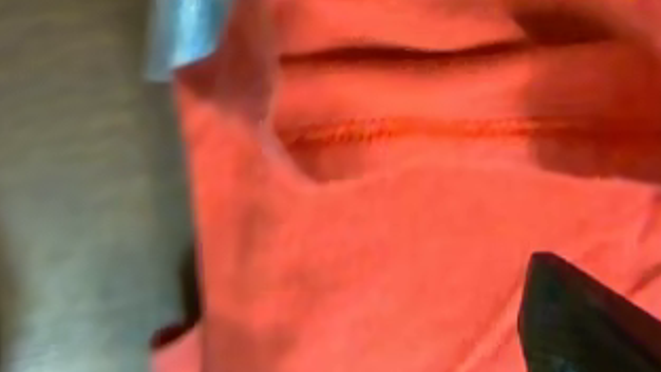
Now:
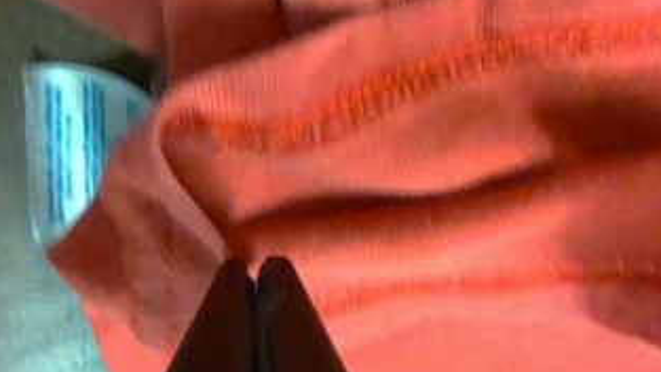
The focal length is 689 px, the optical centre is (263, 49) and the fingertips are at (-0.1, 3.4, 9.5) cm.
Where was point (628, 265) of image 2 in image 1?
[566, 119]
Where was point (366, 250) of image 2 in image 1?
[390, 84]
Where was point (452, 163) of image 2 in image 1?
[454, 33]
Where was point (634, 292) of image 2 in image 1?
[565, 131]
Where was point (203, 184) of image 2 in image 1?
[292, 24]
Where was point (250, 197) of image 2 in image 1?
[320, 38]
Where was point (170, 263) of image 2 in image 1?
[255, 84]
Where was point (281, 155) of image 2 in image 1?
[346, 8]
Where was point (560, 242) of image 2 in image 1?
[520, 99]
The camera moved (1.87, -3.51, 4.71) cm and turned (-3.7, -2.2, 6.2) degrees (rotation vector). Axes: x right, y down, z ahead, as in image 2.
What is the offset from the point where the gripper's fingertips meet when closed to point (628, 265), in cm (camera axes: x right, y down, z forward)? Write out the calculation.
Same point in image 1: (566, 119)
Lens distortion: small
With the camera's turn undone = (566, 119) rotated by (3.7, 2.2, -6.2) degrees = (601, 40)
Disparity in y = 40 - 265 = -225 px
Pixels from centre = 40 - 49 = -9 px
Depth = (focal length · move down - pixels from centre · move ahead) / disparity = (689 · (-3.51) - (-9) · 4.71) / (-225) = (-2418.39 - (-42.39)) / (-225) = -2376 / (-225) = 10.6 cm
Right of the camera = (x - centre x) · depth / focal length = (628 - 263) · 10.6 / 689 = 5.6 cm
Down from the camera = (y - centre y) · depth / focal length = (265 - 49) · 10.6 / 689 = 3.3 cm
From the fingertips = (right, down, depth) - fingertips = (5.6, 3.3, 10.6) - (-0.1, 3.4, 9.5) = (5.7, -0.1, 1.1) cm
Would closing now pinch that exact spot? no
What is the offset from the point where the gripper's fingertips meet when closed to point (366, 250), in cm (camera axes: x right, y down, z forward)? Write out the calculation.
Same point in image 1: (390, 84)
Lens distortion: small
With the camera's turn undone = (390, 84) rotated by (3.7, 2.2, -6.2) degrees = (418, 24)
Disparity in y = 24 - 250 = -226 px
Pixels from centre = 24 - 49 = -25 px
Depth = (focal length · move down - pixels from centre · move ahead) / disparity = (689 · (-3.51) - (-25) · 4.71) / (-226) = (-2418.39 - (-117.75)) / (-226) = -2300.64 / (-226) = 10.2 cm
Right of the camera = (x - centre x) · depth / focal length = (366 - 263) · 10.2 / 689 = 1.5 cm
Down from the camera = (y - centre y) · depth / focal length = (250 - 49) · 10.2 / 689 = 3.0 cm
From the fingertips = (right, down, depth) - fingertips = (1.5, 3.0, 10.2) - (-0.1, 3.4, 9.5) = (1.6, -0.4, 0.7) cm
Would closing now pinch that exact spot? maybe
